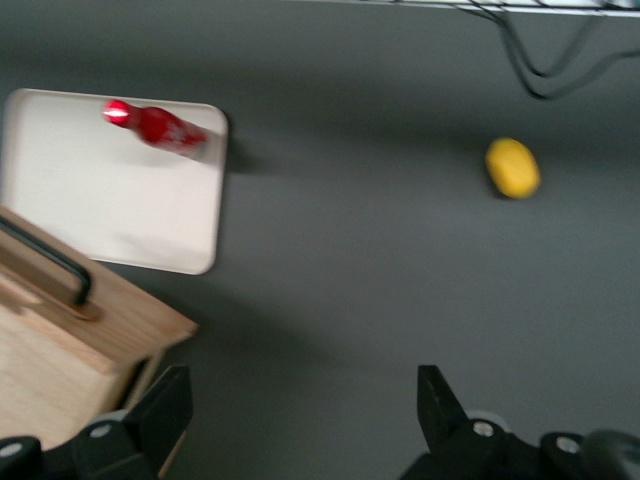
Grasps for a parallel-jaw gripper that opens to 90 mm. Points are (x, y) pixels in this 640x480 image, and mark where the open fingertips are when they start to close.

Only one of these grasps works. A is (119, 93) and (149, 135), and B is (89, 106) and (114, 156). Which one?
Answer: A

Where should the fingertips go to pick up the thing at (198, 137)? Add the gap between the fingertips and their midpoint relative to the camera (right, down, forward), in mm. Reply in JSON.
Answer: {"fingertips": [[130, 140], [144, 101]], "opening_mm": 50, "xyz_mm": [-225, -144, 460]}

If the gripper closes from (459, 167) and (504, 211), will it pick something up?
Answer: No

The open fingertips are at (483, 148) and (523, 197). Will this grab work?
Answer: Yes

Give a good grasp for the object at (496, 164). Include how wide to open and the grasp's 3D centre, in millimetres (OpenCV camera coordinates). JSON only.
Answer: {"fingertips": [[498, 139], [518, 199]], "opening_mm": 90, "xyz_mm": [262, -102, 545]}

